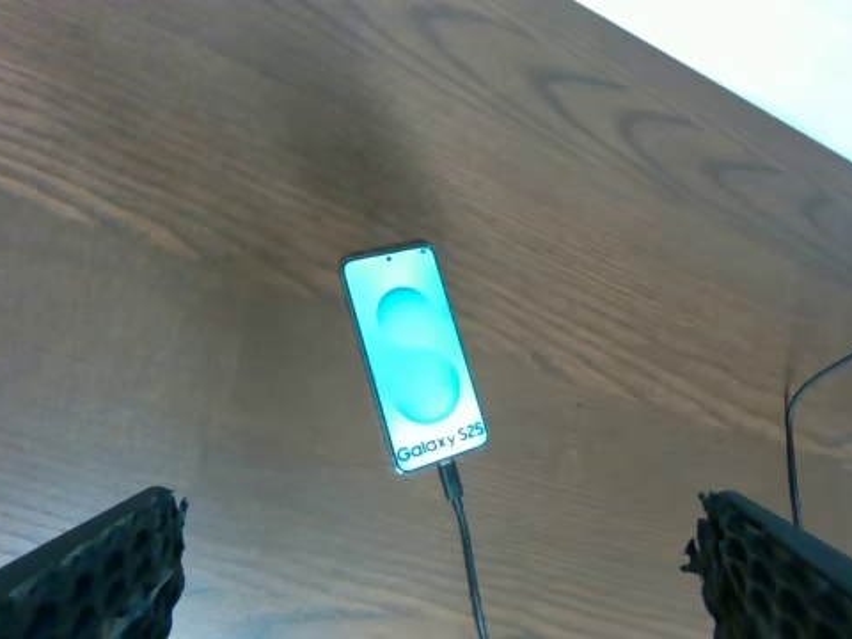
Q: will need to grip the phone, how wide is it
Round it. Say it as you would aloud.
A: Seven centimetres.
